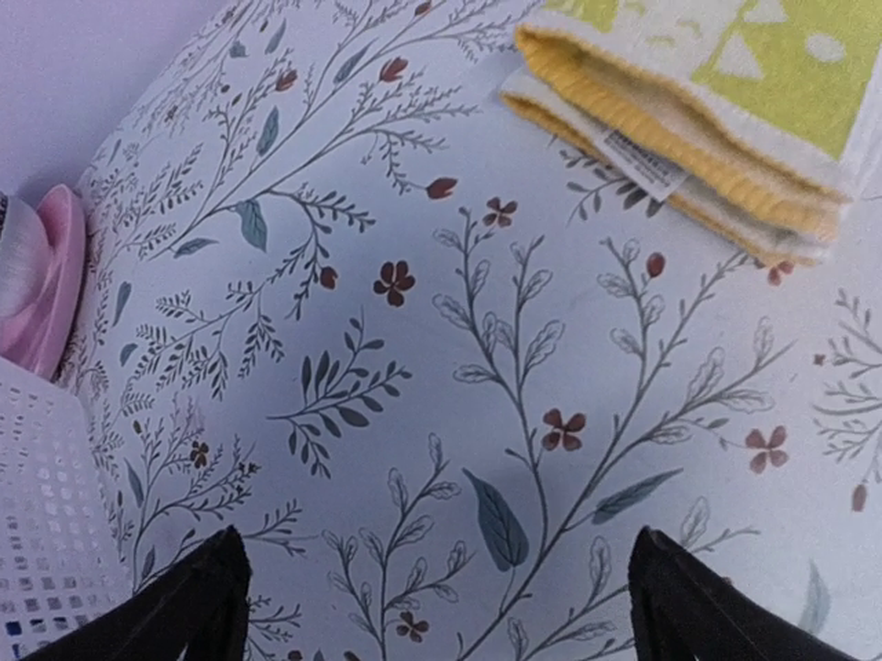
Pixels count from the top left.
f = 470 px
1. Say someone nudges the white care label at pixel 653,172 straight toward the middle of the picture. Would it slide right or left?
Left.
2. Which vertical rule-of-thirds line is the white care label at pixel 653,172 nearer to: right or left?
Right.
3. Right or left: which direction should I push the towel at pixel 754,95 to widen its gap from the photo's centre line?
Right.
